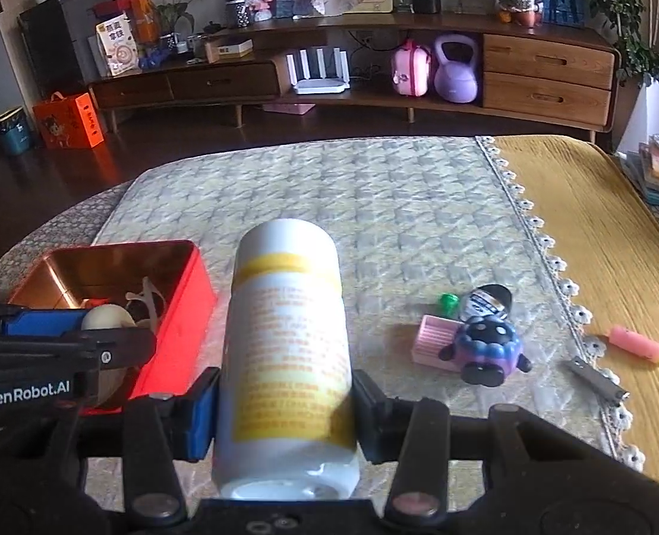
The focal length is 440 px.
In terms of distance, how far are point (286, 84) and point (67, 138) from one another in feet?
4.44

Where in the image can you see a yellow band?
[287,412]

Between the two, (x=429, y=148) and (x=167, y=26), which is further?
(x=167, y=26)

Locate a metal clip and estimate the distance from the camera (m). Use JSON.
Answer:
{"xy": [597, 377], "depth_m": 0.288}

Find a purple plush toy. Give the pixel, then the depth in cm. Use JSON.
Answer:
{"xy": [490, 348], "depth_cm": 27.8}

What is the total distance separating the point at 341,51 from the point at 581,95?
0.99 meters

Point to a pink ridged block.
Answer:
[434,339]

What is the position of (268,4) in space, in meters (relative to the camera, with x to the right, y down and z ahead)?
(-0.258, -1.225, 1.786)

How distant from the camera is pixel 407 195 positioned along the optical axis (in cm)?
51.1

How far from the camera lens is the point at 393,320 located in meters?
0.37

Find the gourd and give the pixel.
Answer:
(107, 316)

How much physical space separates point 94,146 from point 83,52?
0.55 metres

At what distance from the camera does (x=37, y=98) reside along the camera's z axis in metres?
2.30

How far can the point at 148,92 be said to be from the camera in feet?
6.47

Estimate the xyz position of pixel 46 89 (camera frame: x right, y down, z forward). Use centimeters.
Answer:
(-173.2, -113.1, 218.2)

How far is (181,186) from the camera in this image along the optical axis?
570mm

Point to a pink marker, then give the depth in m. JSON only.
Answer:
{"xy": [639, 345], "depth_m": 0.297}

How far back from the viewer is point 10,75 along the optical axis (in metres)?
2.15

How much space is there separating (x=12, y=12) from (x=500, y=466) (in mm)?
3224

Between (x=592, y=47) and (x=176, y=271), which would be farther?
(x=592, y=47)

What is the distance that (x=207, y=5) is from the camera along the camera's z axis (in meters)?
1.90

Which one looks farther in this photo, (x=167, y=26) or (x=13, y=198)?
(x=167, y=26)

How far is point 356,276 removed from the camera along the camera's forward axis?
414 mm
